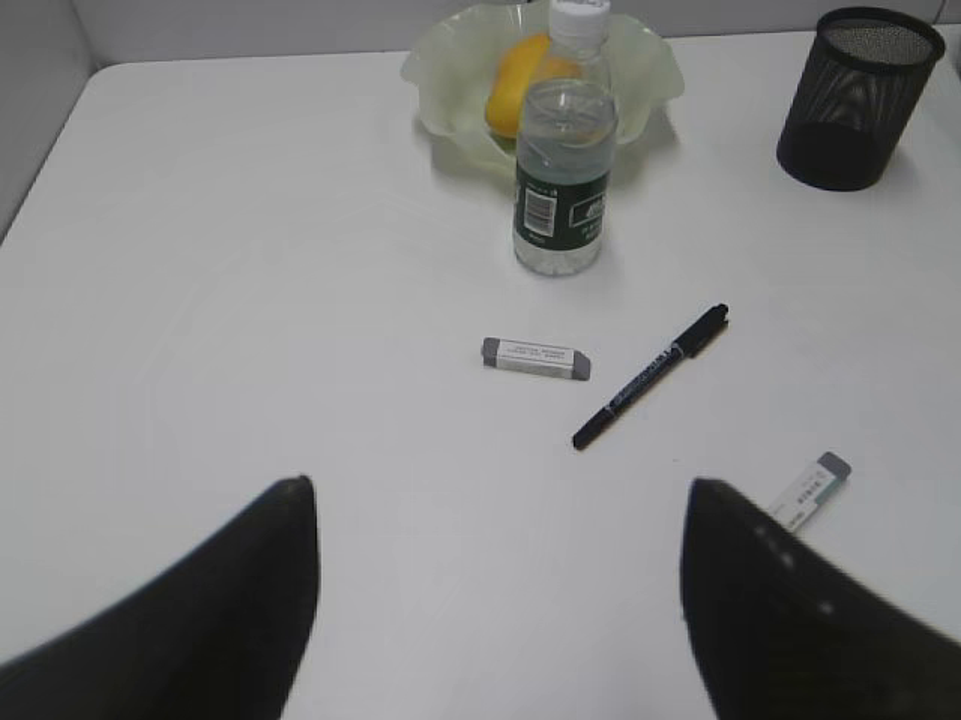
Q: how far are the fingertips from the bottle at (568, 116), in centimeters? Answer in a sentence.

The distance separating the bottle at (568, 116) from the fingertips is 33.1 cm.

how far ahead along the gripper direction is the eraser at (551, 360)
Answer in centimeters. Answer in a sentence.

Depth-wise, along the approach, the eraser at (551, 360) lies in front of the fingers by 30.0 cm.

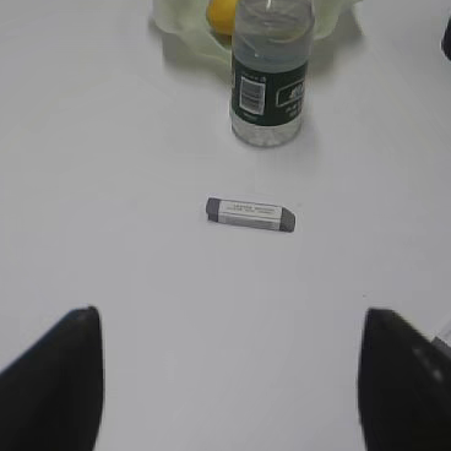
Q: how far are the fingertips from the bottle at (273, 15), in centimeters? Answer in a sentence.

The distance separating the bottle at (273, 15) from the fingertips is 33.1 cm.

